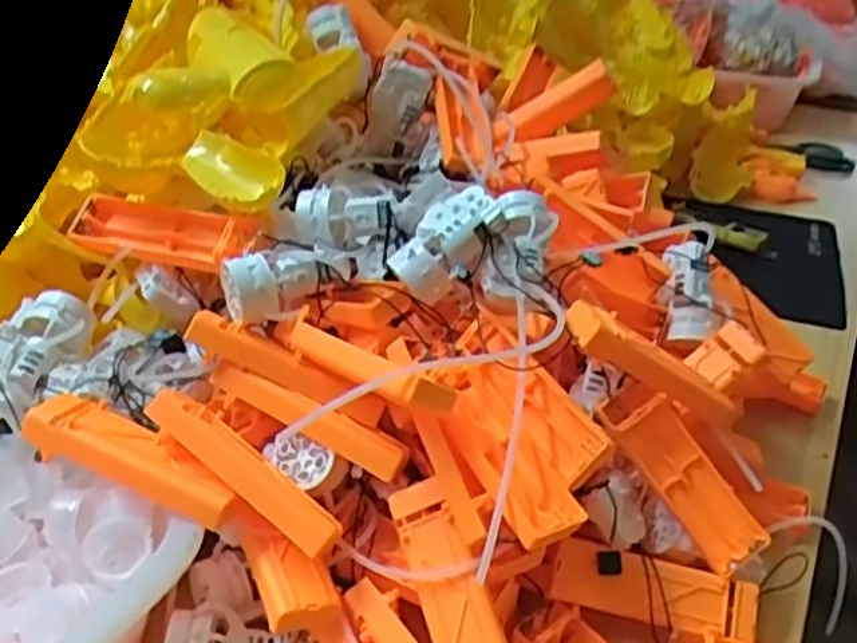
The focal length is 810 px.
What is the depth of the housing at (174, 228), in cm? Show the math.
Edges: (74, 218), (253, 245)
Physical span ≈ 10.3 cm
Span in the image = √((253 − 74)² + (245 − 218)²) = 181 px
Distance from the camera = focal length × physical span ÷ span in the image = 810 × 10.3 ÷ 181 = 46.1 cm
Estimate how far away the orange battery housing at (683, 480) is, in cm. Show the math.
Edges: (622, 387), (748, 557)
Physical span ≈ 11.3 cm
Span in the image = √((748 − 622)² + (557 − 387)²) = 212 px
Distance from the camera = focal length × physical span ÷ span in the image = 810 × 11.3 ÷ 212 = 43.2 cm
